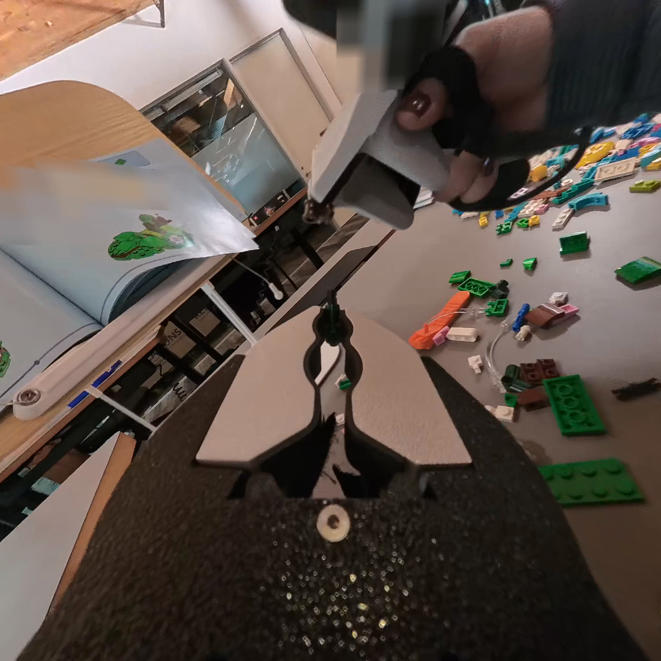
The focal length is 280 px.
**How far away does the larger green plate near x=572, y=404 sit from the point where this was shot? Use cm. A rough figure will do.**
14

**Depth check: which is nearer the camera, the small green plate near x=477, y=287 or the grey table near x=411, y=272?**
small green plate

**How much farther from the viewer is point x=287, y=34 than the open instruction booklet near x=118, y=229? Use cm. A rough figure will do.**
334

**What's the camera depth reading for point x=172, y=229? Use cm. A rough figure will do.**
25

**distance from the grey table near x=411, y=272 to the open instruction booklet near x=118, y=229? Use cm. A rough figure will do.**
31

